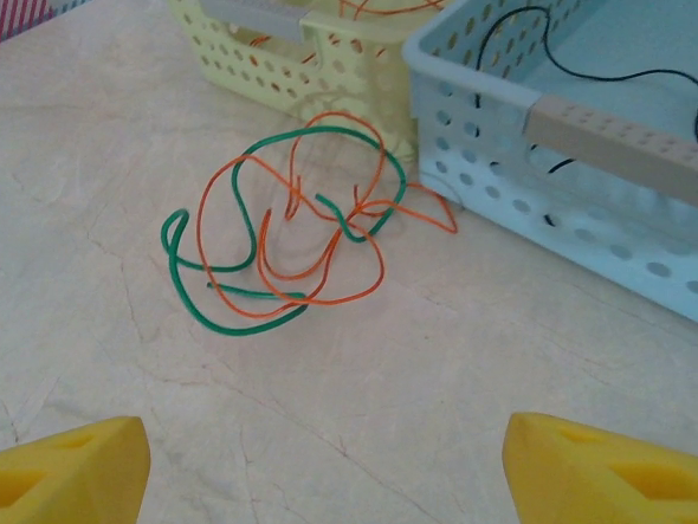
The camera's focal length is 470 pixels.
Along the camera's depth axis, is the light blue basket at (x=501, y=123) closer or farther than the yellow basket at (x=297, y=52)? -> closer
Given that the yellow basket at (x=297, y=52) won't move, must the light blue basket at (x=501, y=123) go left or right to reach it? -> left
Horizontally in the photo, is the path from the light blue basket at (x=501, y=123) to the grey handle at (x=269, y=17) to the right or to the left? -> left
